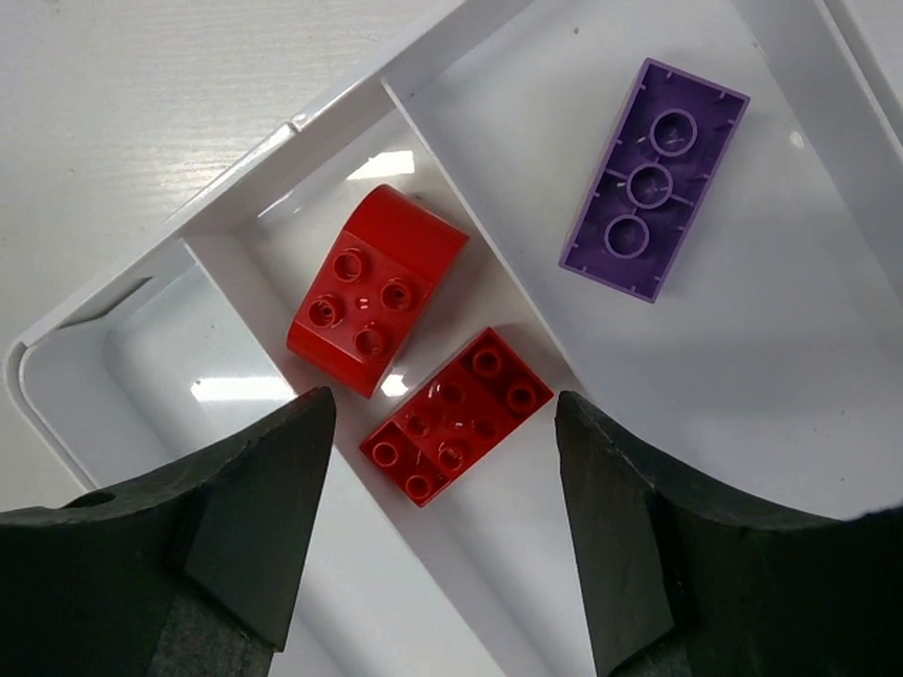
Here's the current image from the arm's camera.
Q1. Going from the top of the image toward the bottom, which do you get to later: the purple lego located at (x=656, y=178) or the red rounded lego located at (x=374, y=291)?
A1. the red rounded lego

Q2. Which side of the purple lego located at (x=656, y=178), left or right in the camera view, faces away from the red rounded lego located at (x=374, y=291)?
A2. right

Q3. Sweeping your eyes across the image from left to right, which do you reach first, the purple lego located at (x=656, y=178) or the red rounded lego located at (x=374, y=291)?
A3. the red rounded lego

